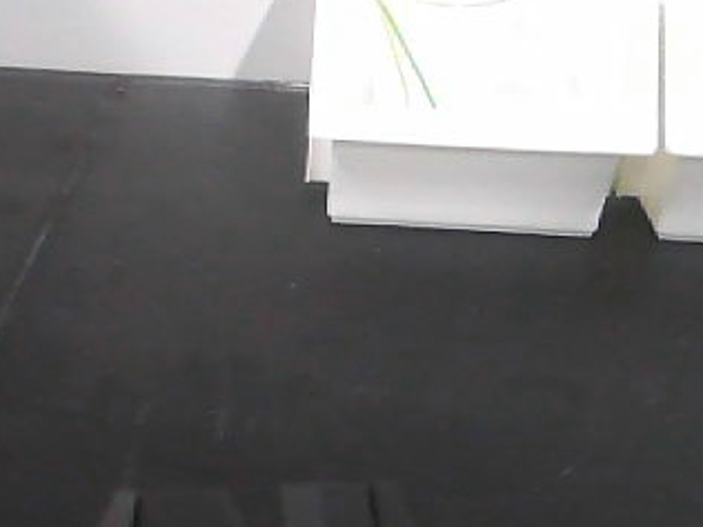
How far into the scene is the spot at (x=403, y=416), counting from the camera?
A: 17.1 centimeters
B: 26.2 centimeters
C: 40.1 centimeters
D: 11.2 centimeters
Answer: C
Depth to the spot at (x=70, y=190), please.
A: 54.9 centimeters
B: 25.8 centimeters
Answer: A
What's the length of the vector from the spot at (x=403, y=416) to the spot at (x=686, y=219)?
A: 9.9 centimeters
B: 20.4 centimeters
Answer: B
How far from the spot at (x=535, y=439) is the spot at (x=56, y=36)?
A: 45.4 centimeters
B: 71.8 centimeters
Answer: A
